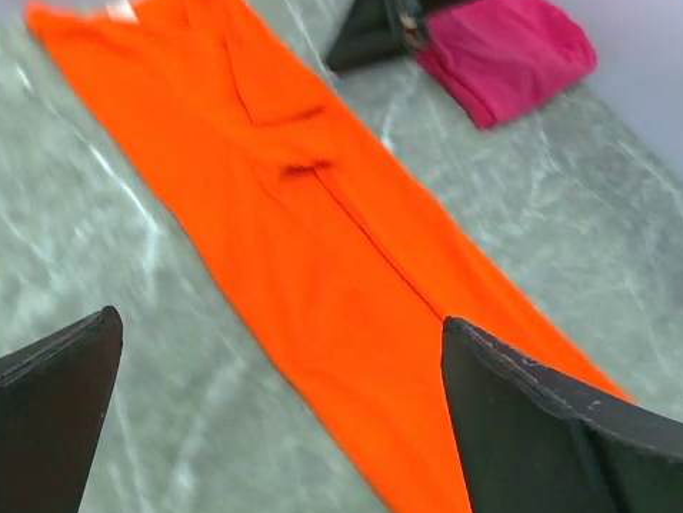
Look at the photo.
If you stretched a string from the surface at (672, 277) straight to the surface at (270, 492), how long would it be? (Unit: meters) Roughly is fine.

0.51 meters

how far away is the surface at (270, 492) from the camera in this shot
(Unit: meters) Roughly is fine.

0.37 meters

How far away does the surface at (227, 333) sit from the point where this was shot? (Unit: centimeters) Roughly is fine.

42 centimeters

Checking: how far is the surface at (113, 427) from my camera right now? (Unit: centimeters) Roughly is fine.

36 centimeters

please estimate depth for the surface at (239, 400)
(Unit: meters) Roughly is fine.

0.40 meters

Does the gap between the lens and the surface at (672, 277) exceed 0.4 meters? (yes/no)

Yes

